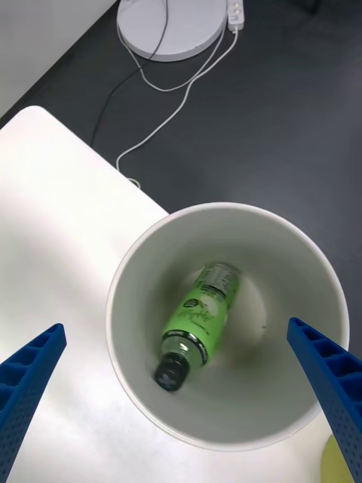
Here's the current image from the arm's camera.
If someone assumed the black cap at <173, 371> was exactly as large as the bottle at <192, 334>, would they overestimate or underestimate the size of the black cap at <173, 371>?
A. underestimate
B. overestimate

B

Which would more easily pass through a narrow gap, the black cap at <173, 371> or the bottle at <192, 334>?
A. the black cap
B. the bottle

A

